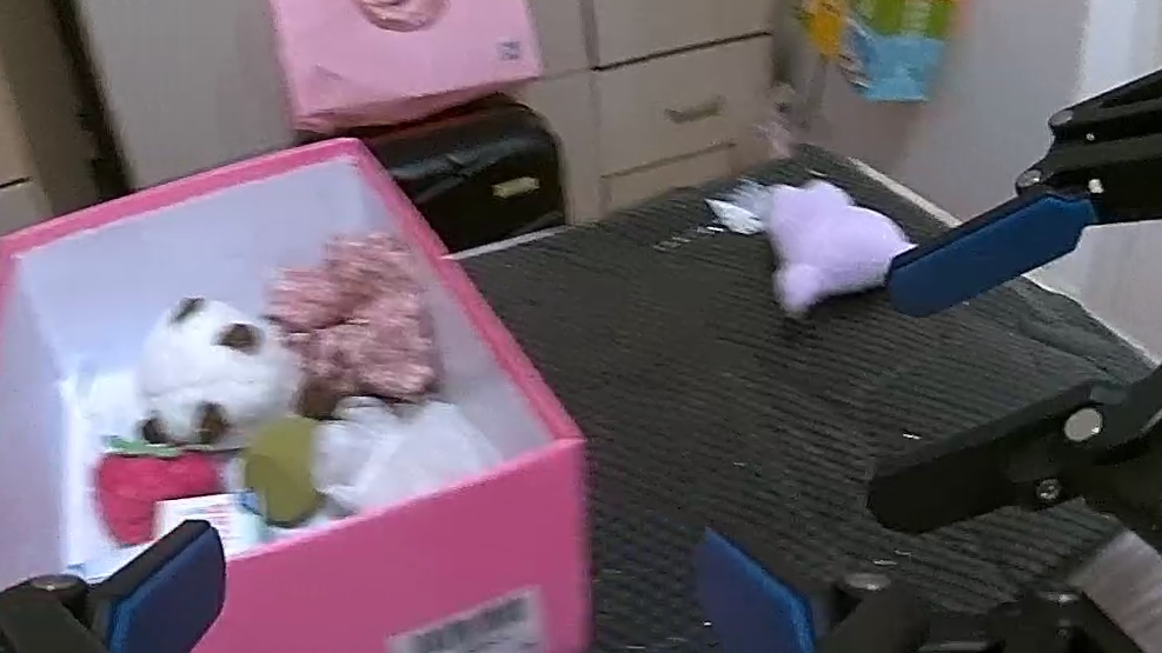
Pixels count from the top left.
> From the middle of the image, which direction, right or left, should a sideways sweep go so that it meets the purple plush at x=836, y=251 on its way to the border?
Right.
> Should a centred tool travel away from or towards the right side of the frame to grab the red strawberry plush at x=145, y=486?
Away from.
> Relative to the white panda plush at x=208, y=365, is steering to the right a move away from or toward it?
Away from.
